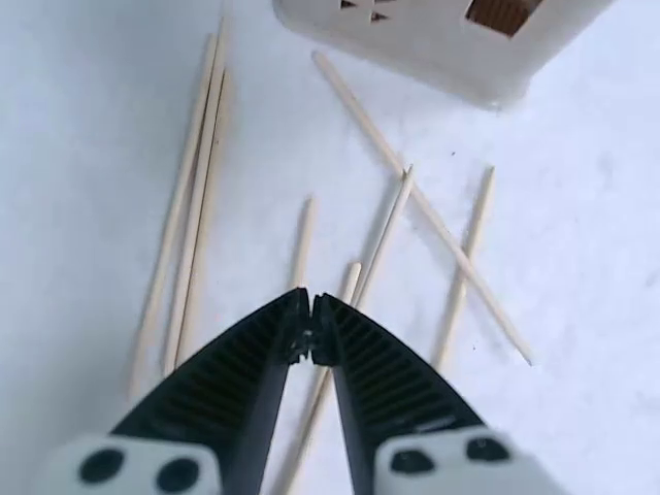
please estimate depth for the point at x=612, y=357 244 mm.
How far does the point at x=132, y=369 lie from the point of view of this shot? 241 mm.
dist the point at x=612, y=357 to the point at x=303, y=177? 187 mm.
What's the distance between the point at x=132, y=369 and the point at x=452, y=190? 192 mm.
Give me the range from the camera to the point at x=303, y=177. 254 mm.
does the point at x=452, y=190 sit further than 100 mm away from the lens Yes.
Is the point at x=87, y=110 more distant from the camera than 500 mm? No.
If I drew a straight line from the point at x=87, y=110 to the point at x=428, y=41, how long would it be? 185 mm.
